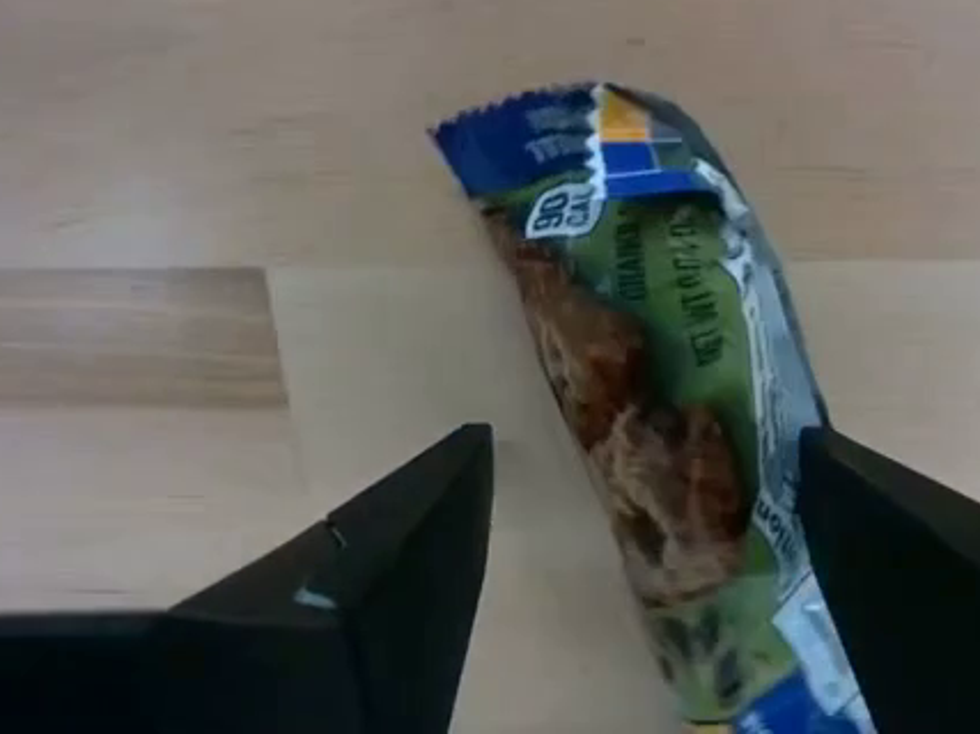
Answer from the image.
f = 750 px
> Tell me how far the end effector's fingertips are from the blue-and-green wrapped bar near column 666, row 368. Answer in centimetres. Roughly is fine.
Something like 3 centimetres.
